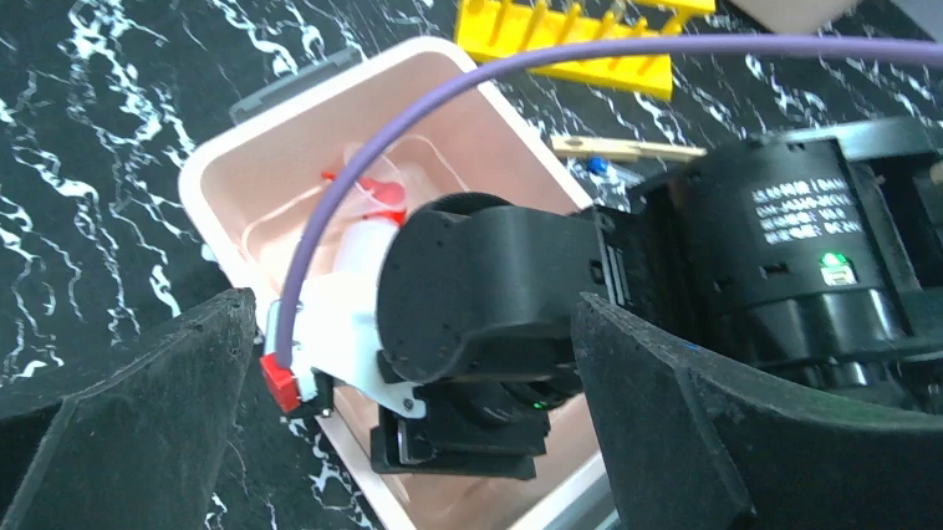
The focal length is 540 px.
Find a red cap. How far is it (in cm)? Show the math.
Location: (280, 380)
Endpoints: (267, 355), (294, 408)
Span in pixels = √((294 − 267)² + (408 − 355)²) = 59 px
Physical span ≈ 2.6 cm
Depth = focal length × physical span ÷ span in pixels = 540 × 2.6 ÷ 59 = 23.8 cm
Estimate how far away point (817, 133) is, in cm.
15.9
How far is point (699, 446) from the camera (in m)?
0.083
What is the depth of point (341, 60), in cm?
38.7
